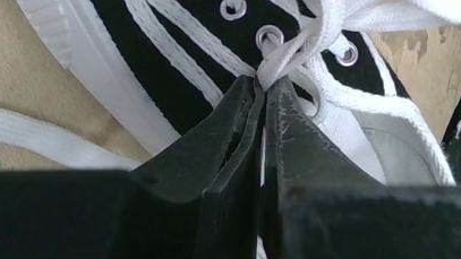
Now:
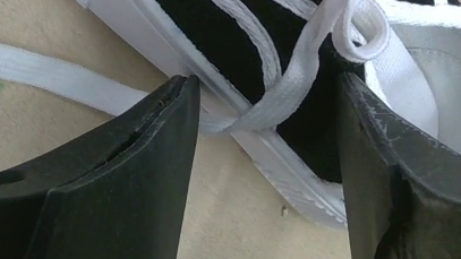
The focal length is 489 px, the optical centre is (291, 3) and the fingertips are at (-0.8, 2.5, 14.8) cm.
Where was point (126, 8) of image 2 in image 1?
[102, 72]
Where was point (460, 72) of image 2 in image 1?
[408, 157]
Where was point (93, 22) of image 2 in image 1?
[72, 83]
